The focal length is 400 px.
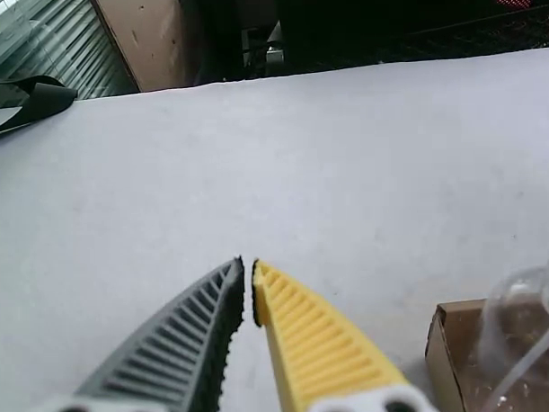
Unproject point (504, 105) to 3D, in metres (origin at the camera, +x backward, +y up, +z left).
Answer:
(-0.327, 0.080, -0.183)

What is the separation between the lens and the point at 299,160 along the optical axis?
1.102ft

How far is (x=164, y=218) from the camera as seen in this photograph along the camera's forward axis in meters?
0.322

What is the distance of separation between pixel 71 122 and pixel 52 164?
0.242ft

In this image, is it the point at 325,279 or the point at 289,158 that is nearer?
the point at 325,279

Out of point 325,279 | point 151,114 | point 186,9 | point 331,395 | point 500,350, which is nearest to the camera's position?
point 331,395

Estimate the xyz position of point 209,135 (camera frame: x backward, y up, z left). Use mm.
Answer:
(-389, 68, 62)

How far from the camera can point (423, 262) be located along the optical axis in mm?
248

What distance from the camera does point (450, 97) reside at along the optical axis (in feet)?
1.146

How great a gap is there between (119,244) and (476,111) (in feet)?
0.992

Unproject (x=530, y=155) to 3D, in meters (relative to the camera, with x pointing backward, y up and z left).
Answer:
(-0.286, 0.035, -0.179)

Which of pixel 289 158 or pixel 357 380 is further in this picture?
pixel 289 158

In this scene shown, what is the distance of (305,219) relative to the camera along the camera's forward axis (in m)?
0.291

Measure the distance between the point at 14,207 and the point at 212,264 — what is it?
219 mm

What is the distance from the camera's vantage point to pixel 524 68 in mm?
354

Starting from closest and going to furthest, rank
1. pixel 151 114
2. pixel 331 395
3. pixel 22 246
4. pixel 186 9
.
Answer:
pixel 331 395, pixel 22 246, pixel 151 114, pixel 186 9

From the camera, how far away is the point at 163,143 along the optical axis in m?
0.396

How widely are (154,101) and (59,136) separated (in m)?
0.109

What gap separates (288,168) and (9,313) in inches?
9.09

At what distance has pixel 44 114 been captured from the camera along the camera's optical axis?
47.7 centimetres

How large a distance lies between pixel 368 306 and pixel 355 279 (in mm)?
20

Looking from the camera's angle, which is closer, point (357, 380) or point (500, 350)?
point (357, 380)

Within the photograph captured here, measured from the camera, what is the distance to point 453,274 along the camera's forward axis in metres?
0.238
